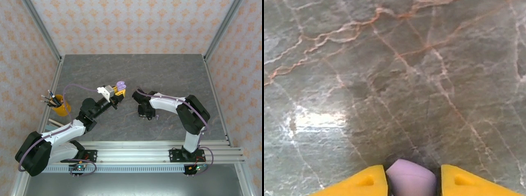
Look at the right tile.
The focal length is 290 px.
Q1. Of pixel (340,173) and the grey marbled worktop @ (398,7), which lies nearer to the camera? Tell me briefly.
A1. The grey marbled worktop @ (398,7) is closest.

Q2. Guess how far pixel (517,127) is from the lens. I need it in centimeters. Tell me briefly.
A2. 8.5 centimetres or so.

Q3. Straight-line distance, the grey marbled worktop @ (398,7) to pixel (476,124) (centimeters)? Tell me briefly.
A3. Close to 4.1 centimetres.

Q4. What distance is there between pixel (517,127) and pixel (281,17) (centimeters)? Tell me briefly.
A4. It comes to 7.4 centimetres.

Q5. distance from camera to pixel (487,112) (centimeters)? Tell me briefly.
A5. Pixel (487,112) sits about 8.4 centimetres away.

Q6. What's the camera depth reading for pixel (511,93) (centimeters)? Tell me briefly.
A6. 8.1 centimetres or so.

